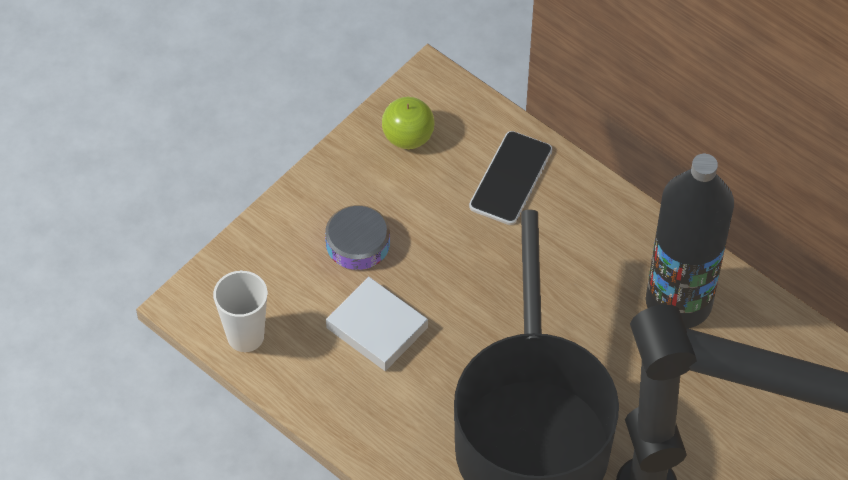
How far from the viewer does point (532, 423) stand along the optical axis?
2.840 m

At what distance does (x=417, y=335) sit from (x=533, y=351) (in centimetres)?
17.2

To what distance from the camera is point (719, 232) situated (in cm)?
274.4

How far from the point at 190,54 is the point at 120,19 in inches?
5.94

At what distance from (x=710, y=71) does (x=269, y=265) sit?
0.715m

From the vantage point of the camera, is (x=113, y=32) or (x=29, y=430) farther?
(x=113, y=32)

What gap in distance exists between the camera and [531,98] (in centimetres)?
361.4

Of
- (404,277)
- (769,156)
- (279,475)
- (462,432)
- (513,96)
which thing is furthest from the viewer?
(513,96)

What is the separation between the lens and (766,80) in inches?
123.56

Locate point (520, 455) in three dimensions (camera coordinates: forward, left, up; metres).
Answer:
(2.816, -0.121, -0.269)

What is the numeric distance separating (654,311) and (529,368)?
1.353 ft

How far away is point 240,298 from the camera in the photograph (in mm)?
2882

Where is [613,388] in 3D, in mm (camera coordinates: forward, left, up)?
(2741, -230, -181)

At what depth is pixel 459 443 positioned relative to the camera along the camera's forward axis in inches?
107.89

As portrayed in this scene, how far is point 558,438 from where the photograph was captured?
2829mm

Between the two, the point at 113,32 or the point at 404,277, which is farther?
the point at 113,32

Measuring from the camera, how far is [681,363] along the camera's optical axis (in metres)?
2.455
